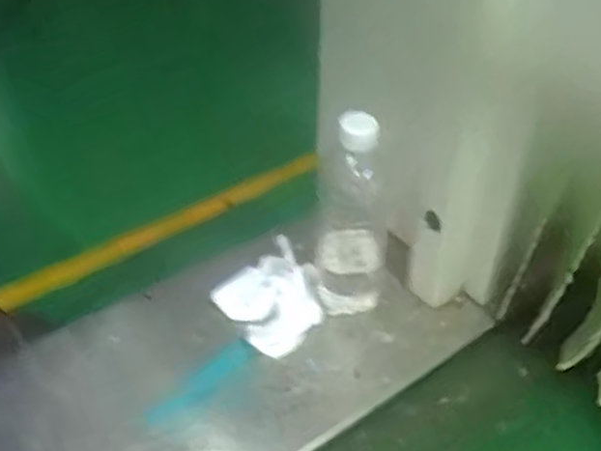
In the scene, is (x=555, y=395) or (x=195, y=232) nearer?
(x=555, y=395)

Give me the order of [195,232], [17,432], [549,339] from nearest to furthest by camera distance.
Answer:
[17,432] < [549,339] < [195,232]

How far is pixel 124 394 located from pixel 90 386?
1.26 inches

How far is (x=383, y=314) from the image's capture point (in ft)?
2.318

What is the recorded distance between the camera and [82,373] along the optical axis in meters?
0.671

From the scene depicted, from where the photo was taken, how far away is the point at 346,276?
68.6 cm

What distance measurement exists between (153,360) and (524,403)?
33.9 cm

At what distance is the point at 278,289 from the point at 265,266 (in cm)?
3.0

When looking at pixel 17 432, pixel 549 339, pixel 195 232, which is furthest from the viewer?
pixel 195 232

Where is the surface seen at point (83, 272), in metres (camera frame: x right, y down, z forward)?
(-0.490, 0.107, 1.730)

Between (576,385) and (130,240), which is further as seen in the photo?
(130,240)

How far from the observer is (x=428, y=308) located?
0.710 meters

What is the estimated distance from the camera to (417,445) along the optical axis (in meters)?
0.640

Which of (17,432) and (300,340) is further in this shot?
(300,340)

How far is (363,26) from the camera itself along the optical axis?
0.873m

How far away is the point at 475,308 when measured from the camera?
720mm

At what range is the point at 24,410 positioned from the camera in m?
0.639

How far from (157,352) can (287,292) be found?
130 mm

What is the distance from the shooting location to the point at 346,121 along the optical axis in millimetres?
577

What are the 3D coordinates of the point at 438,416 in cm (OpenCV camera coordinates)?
(12.3, 17.0, 65.8)

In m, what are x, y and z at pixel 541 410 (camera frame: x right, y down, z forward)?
(0.218, 0.168, 0.662)

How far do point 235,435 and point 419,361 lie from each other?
181 mm

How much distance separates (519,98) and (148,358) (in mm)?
396
